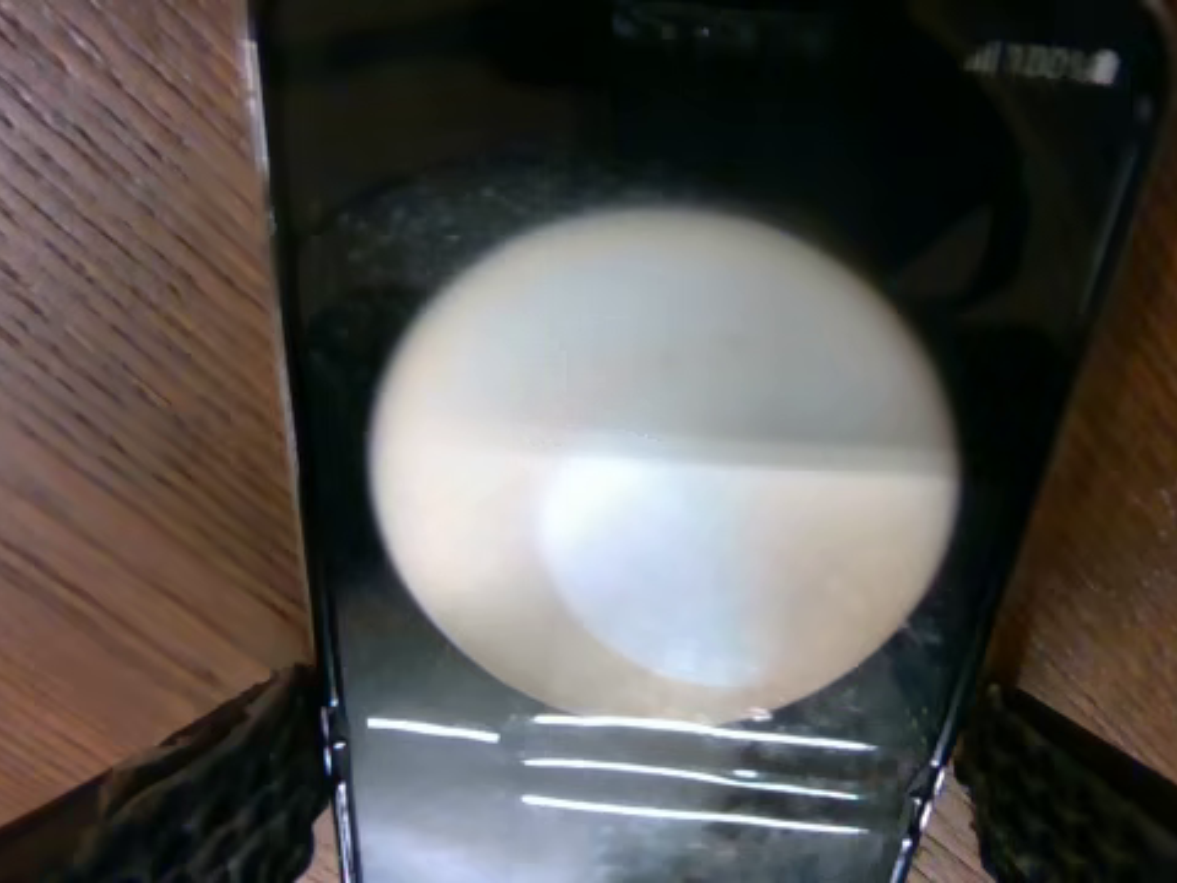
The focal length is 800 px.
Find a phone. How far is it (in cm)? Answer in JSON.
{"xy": [925, 131], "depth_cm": 6.5}
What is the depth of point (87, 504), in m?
0.090
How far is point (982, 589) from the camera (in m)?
0.086
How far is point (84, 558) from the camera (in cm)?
9.3
